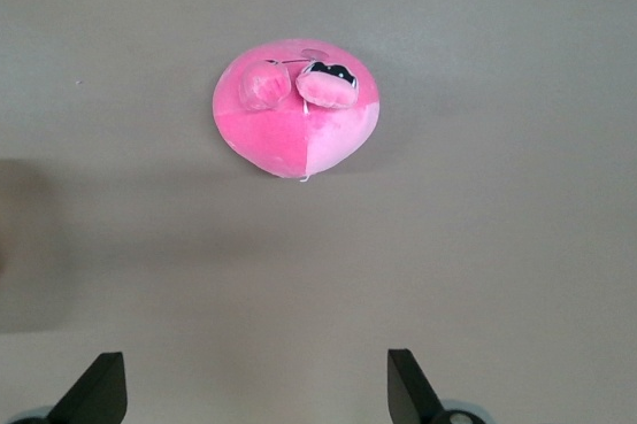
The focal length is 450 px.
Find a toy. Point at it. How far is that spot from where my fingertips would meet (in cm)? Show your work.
Where the fingertips would meet: at (257, 359), depth ≈ 16.4 cm
Toy: at (296, 102), depth ≈ 42.4 cm
Forward = object depth − fingertip depth = 42.4 − 16.4 = 26.0 cm
Right of the fingertips ≈ 2.0 cm
Down from the fingertips ≈ -15.0 cm
Distance = √(forward² + right² + down²) = √(26.0² + 2.0² + (-15.0)²) = 30.1 cm
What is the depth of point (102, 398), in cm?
13.1
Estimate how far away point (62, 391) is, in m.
0.674
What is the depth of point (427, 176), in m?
0.588
